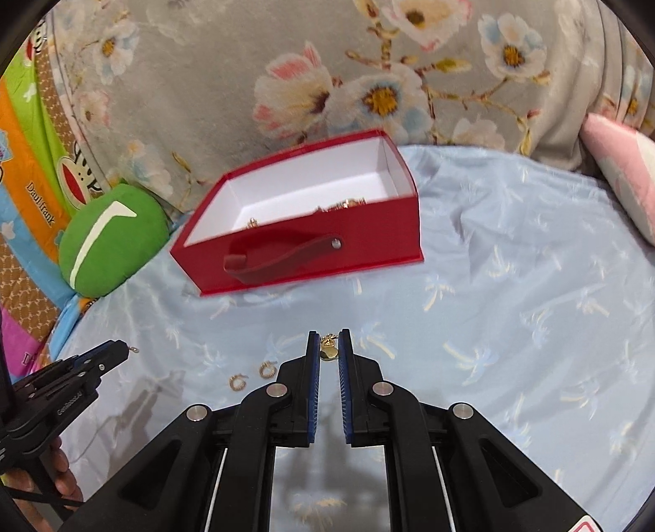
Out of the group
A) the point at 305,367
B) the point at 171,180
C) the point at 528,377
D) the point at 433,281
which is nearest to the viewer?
the point at 305,367

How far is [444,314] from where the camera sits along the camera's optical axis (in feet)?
0.772

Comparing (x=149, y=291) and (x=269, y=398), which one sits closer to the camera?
(x=269, y=398)

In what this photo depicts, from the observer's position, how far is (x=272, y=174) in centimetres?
48.4

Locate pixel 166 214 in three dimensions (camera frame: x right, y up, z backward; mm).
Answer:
(-466, 154, -639)

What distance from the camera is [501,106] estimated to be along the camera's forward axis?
37.1 cm

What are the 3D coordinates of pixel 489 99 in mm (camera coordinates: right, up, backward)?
(326, 343, -370)

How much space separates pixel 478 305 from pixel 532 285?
0.076 metres

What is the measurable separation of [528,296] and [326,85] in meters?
0.476

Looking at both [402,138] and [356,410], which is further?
[402,138]

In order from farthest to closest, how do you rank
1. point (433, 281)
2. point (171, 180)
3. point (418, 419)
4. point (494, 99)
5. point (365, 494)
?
point (171, 180)
point (494, 99)
point (433, 281)
point (365, 494)
point (418, 419)

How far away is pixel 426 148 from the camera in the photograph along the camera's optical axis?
45.6 cm

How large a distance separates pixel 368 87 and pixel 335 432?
1.739 feet

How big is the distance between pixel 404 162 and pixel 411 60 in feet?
0.874

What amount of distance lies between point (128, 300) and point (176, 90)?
45.6 centimetres

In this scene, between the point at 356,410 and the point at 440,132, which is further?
the point at 440,132

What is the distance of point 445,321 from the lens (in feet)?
0.751

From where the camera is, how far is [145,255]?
1.750ft

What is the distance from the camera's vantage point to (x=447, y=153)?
0.463 metres

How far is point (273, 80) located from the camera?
398mm

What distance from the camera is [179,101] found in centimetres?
41.0

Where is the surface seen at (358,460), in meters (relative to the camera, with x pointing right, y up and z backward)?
(0.022, -0.141, -0.149)
